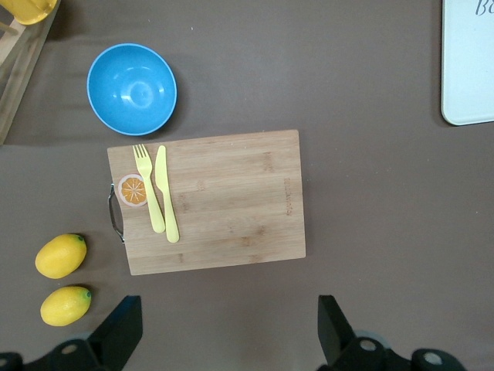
How much does the wrist need to advance for the fingertips to be even with the blue bowl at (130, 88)? [metres] Around 0.341 m forward.
How far forward until the jaws are level with the yellow fork? [metres] I'd say 0.356 m.
Guess how far the yellow knife is from the lens. [metres] Somewhere near 0.523 m.
I need the approach-axis distance from the fingertips to the wooden cutting board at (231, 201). [metres] Something like 0.372 m.
From the jaws, how far left or right is the blue bowl? [metres] About 0.185 m to the left, I think.
how much do we shift the wrist sideways to center the fingers on the yellow knife
[metres] It's 0.136 m to the left.
What's the vertical misalignment between the gripper heading and the yellow knife, seen in the wrist cam? [metres] Move 0.021 m up.
